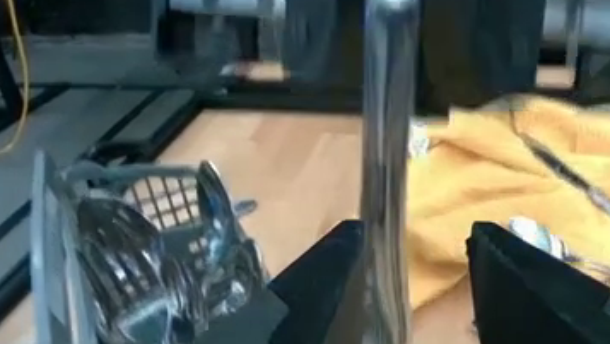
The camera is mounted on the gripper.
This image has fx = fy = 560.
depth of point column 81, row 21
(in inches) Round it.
145 in
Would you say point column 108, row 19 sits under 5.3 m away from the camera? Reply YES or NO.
YES
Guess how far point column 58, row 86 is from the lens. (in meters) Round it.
3.22 m
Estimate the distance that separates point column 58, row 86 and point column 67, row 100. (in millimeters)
145 mm
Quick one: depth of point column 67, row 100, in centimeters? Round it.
314 cm
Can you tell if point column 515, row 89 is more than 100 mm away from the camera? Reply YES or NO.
YES
